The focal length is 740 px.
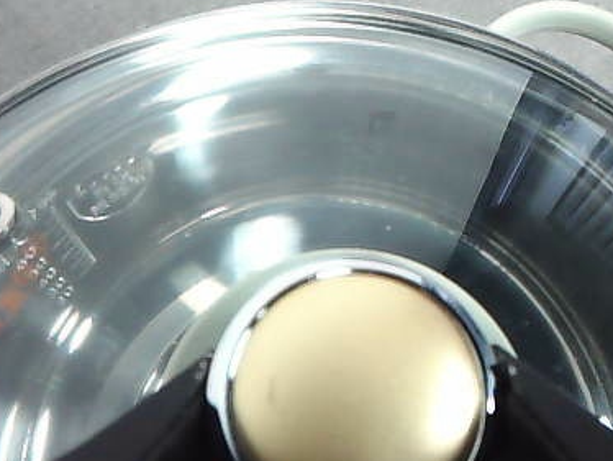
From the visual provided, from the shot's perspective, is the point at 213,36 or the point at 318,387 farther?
the point at 213,36

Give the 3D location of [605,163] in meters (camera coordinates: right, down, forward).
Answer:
(0.083, -0.019, 0.202)

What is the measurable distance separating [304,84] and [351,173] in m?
0.031

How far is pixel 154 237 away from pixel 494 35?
0.112m

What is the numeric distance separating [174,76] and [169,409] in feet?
0.395

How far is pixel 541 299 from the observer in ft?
0.742

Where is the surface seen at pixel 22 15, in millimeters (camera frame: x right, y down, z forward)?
(-139, -106, 376)

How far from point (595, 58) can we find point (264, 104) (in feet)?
0.729

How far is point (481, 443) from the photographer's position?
11.1 cm

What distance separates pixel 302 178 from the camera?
0.223 meters

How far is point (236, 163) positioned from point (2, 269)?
68 millimetres

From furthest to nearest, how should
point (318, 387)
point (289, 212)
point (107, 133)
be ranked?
point (289, 212), point (107, 133), point (318, 387)

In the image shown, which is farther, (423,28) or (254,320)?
(423,28)

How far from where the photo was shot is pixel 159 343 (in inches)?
8.61

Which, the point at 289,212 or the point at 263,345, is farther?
the point at 289,212

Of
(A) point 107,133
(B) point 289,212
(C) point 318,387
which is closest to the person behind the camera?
(C) point 318,387

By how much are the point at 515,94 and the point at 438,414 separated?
0.131 metres

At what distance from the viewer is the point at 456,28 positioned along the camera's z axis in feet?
0.680

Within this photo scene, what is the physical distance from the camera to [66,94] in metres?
0.201

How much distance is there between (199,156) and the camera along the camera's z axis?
21.4 centimetres

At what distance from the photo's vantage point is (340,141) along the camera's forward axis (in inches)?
8.62

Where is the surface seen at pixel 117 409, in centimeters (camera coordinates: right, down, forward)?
(-5.3, 5.1, 21.6)

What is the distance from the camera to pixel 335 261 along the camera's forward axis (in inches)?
4.41
